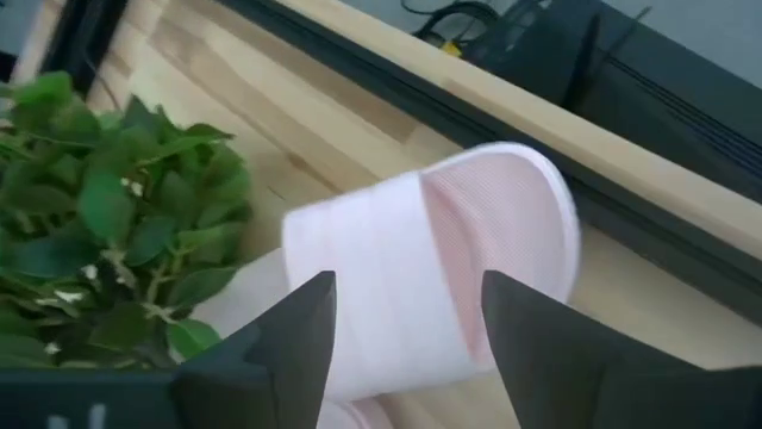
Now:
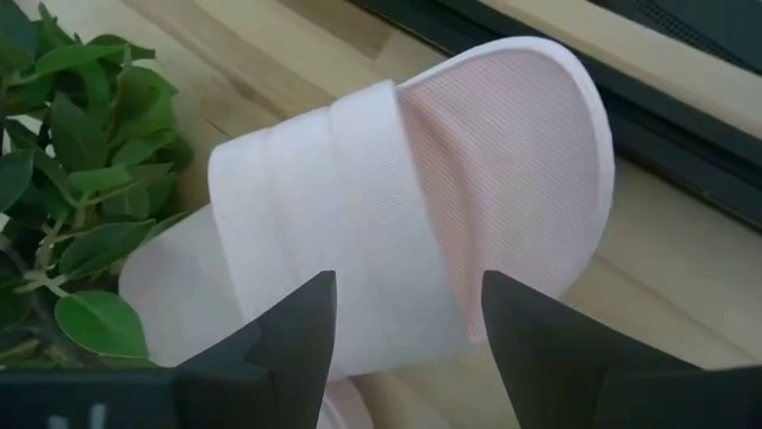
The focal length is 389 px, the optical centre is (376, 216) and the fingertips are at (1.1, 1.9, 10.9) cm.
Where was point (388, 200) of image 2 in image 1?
[413, 258]
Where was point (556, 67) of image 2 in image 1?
[532, 167]
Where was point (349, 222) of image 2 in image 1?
[384, 273]
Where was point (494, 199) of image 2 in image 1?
[492, 259]
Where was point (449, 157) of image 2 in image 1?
[458, 227]
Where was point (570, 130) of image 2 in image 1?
[544, 212]
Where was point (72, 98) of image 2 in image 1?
[179, 174]
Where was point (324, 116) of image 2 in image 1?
[369, 194]
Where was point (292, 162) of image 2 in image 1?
[345, 229]
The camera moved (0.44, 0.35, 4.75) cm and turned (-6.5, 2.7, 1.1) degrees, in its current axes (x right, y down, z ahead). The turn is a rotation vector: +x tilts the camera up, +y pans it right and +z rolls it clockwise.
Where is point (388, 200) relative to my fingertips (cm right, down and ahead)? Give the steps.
Match in image 1: (413, 258)
Lens distortion: small
With the camera's turn undone = (413, 258) rotated by (6.5, -2.7, -1.1) degrees = (395, 213)
Shift in y = 213 - 200 = 13 px
Pixels from centre = 213 - 216 = -3 px
Depth = (focal length * move down - pixels from centre * move ahead) / shift = (389 * 0.35 - (-3) * 4.75) / 13 = (136.15 - (-14.25)) / 13 = 150.4 / 13 = 11.6 cm
Right of the camera = (x - centre x) * depth / focal length = (388 - 376) * 11.6 / 389 = 0.4 cm
Down from the camera = (y - centre y) * depth / focal length = (200 - 216) * 11.6 / 389 = -0.5 cm
From the fingertips = (right, down, depth) - fingertips = (0.4, -0.5, 11.6) - (1.1, 1.9, 10.9) = (-0.7, -2.4, 0.7) cm
Between the fingers? no
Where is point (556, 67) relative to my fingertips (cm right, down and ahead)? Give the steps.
Match in image 1: (532, 167)
Lens distortion: small
With the camera's turn undone = (532, 167) rotated by (6.5, -2.7, -1.1) degrees = (513, 120)
Shift in y = 120 - 67 = 53 px
Pixels from centre = 120 - 216 = -96 px
Depth = (focal length * move down - pixels from centre * move ahead) / shift = (389 * 0.35 - (-96) * 4.75) / 53 = (136.15 - (-456)) / 53 = 592.15 / 53 = 11.2 cm
Right of the camera = (x - centre x) * depth / focal length = (556 - 376) * 11.2 / 389 = 5.2 cm
Down from the camera = (y - centre y) * depth / focal length = (67 - 216) * 11.2 / 389 = -4.3 cm
From the fingertips = (right, down, depth) - fingertips = (5.2, -4.3, 11.2) - (1.1, 1.9, 10.9) = (4.1, -6.2, 0.3) cm
Between the fingers? no
